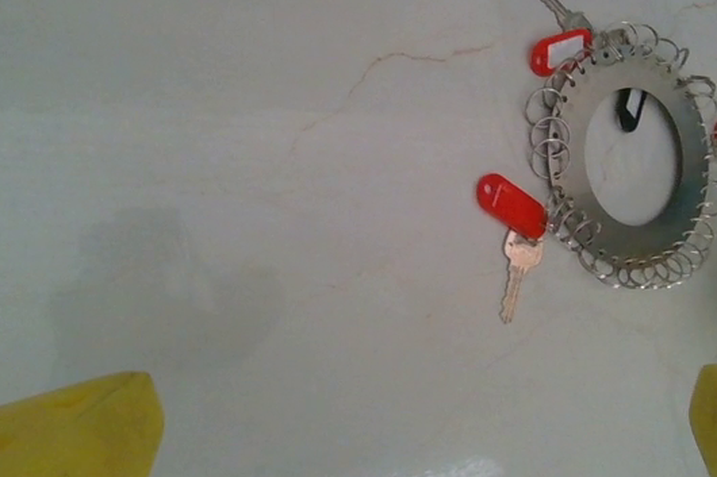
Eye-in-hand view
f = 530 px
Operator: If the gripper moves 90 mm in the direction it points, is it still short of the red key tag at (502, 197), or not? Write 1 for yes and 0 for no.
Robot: 1
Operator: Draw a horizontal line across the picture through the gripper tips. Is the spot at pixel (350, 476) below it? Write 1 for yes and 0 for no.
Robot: 1
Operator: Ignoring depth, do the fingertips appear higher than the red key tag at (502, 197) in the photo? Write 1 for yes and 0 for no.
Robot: 0
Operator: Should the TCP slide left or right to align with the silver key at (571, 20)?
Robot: right
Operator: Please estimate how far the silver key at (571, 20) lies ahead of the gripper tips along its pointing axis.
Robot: 26.7 cm
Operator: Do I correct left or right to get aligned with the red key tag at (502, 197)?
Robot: right
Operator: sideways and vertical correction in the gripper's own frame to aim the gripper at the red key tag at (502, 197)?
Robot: 4.4 cm right and 5.1 cm down
